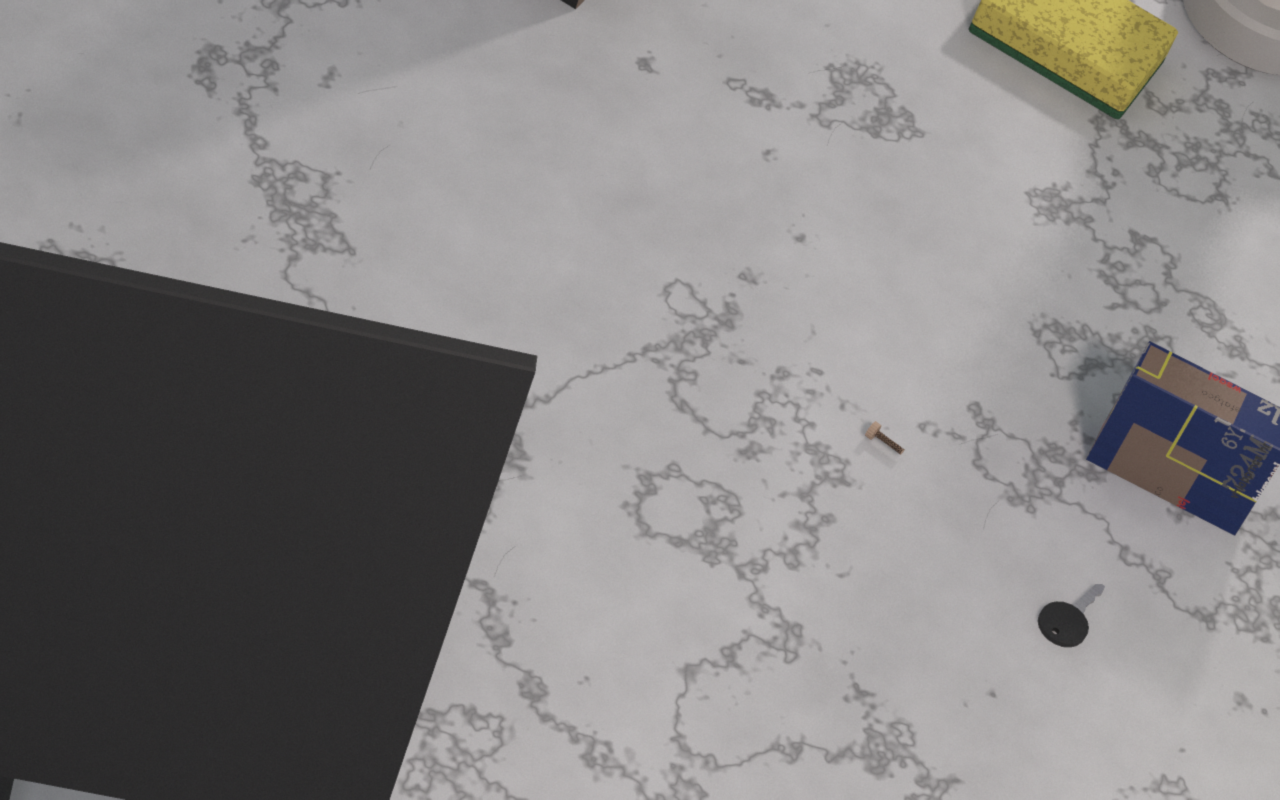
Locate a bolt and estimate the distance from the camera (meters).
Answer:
(882,437), 1.790 meters

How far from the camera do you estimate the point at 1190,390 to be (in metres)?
1.769

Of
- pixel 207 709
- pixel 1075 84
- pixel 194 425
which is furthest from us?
pixel 1075 84

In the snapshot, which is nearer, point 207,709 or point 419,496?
point 419,496

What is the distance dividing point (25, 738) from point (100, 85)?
1.643ft

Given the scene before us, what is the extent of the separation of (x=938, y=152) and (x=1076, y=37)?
0.392 feet

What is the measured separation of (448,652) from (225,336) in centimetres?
45.1

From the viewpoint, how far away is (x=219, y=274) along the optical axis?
1.760m

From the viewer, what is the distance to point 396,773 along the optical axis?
56.30 inches

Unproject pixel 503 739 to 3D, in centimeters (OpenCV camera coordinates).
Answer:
(-6.5, 16.1, 162.3)

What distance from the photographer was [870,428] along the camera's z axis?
5.870ft

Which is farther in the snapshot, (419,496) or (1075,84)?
(1075,84)

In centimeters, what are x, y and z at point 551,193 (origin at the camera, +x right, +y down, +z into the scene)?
(-4.8, -11.2, 185.1)

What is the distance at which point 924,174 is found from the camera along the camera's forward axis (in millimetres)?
1929

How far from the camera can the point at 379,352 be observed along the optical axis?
48.19 inches

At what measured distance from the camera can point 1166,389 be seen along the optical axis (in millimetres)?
1766

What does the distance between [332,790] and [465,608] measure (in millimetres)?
235

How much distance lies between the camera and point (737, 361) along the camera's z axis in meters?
1.807

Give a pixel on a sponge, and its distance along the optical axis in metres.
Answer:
[1080, 45], 1.986 metres
